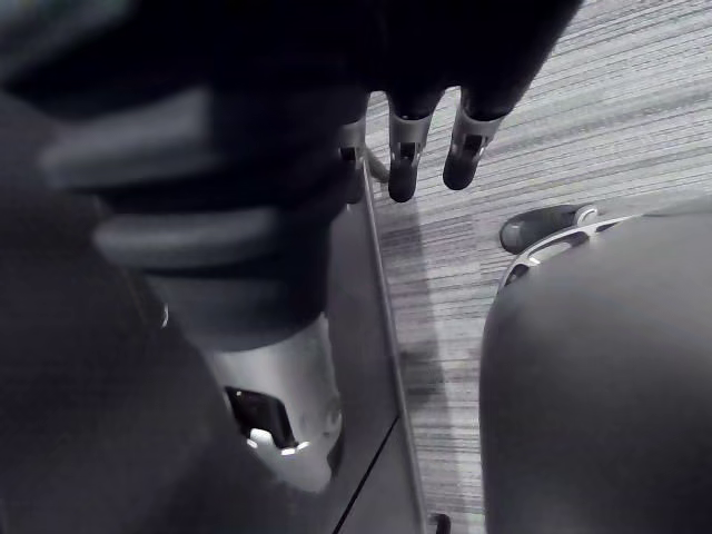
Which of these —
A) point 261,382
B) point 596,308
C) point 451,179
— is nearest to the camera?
point 261,382

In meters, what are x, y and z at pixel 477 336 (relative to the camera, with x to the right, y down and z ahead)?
(0.222, 0.099, 0.574)

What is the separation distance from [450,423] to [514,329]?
20.31 inches

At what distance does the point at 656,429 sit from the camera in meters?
0.085

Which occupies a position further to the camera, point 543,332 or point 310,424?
point 543,332

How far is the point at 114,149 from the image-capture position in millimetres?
43

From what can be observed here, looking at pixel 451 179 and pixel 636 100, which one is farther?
pixel 636 100

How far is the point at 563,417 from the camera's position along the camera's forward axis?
4.09 inches

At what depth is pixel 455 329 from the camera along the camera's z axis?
0.588 meters

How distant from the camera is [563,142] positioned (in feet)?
1.666

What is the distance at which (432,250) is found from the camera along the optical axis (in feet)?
1.953

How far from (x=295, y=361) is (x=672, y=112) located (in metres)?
0.648

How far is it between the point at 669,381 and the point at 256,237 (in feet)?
0.387

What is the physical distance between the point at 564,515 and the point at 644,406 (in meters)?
0.037

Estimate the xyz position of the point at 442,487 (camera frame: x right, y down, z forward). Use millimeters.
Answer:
(173, 384, 614)

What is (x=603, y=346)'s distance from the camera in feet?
0.380

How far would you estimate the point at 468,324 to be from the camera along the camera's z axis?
1.897 feet

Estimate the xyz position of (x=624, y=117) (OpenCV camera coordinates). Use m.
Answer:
(0.396, -0.231, 0.476)

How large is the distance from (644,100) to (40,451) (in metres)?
0.690

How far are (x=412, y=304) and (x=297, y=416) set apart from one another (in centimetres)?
55.8

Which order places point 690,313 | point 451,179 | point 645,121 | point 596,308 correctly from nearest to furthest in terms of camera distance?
point 690,313
point 596,308
point 451,179
point 645,121

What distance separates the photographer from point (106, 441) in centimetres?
9.4

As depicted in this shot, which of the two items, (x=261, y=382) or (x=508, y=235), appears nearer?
(x=261, y=382)
